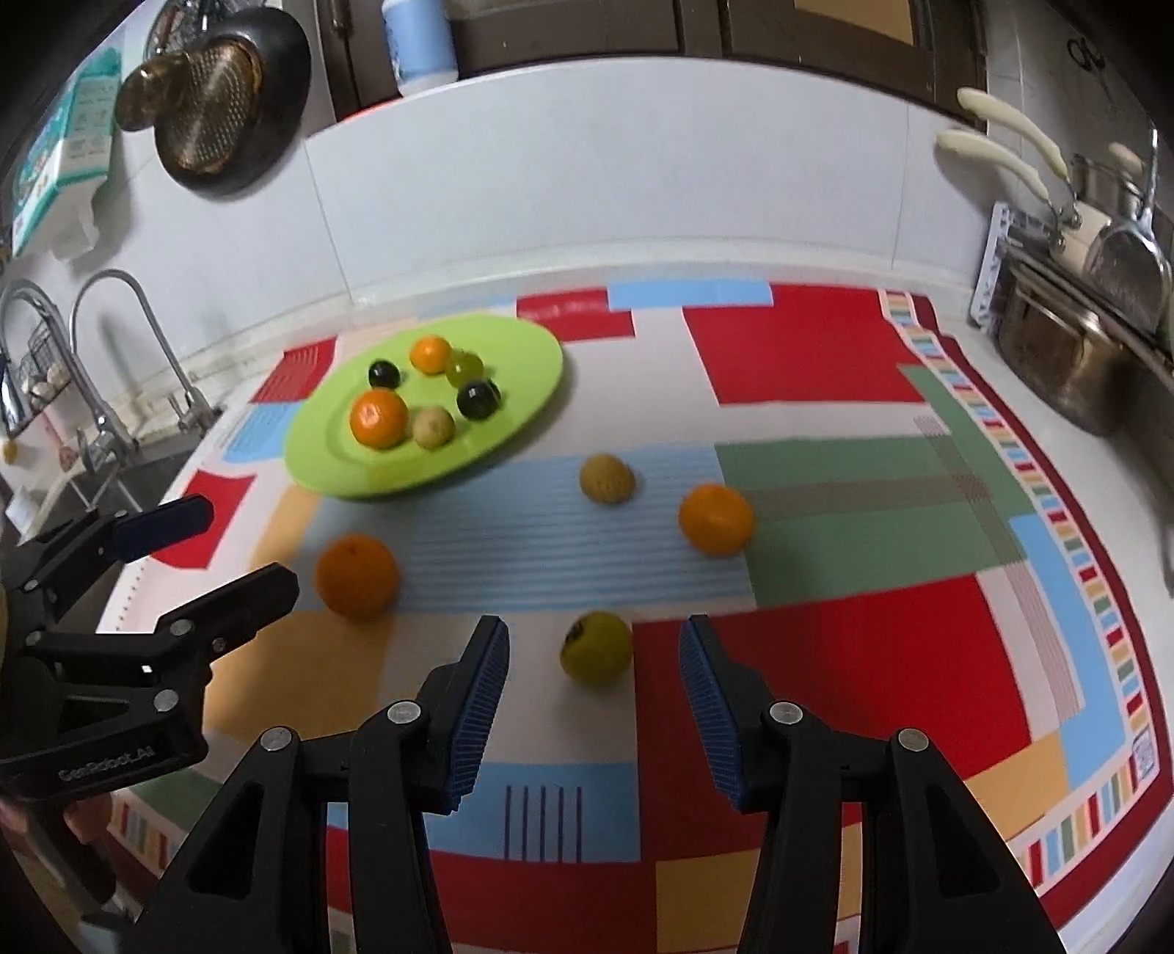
Which vertical edge of the picture, left or right, is nearest to the green plate at (328,461)? left
Sliding the green plate at (328,461) straight sideways out of the frame, which way is the shorter trip, left or right? left
